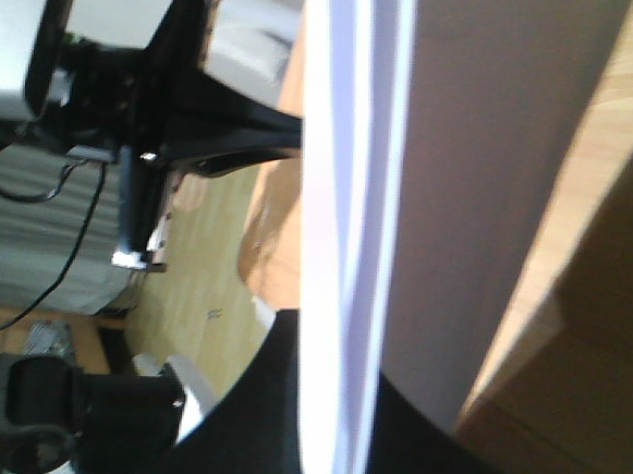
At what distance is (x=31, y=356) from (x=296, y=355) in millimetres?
475

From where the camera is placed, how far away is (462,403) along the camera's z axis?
0.222 m

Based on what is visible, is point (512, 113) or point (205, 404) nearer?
point (512, 113)

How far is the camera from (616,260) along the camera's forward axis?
22.0 centimetres

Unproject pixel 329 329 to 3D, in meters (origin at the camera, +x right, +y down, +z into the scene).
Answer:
(0.002, 0.014, 0.085)

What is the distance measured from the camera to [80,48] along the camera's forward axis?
260mm

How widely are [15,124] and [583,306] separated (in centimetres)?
27.1

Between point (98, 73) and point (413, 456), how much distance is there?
0.249 meters

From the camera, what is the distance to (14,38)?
0.202 meters

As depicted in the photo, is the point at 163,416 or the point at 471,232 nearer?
the point at 471,232

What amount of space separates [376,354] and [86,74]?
0.762 ft

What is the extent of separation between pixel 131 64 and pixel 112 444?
1.264 feet

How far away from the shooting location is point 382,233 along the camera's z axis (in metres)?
0.073

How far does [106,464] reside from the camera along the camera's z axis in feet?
1.687

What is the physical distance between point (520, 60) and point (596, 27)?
0.217 ft

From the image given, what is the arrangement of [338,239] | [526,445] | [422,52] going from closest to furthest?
1. [338,239]
2. [422,52]
3. [526,445]

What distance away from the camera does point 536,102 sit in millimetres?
177

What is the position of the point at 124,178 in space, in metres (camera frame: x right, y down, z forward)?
(-0.096, -0.030, 0.269)

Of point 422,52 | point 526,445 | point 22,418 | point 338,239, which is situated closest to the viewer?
point 338,239

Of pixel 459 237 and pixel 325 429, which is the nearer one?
pixel 325 429

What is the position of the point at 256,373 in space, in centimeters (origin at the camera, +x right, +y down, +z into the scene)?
(-1.0, 2.2, 8.9)

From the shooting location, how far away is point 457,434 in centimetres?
27.0

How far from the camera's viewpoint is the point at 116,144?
26.6 cm
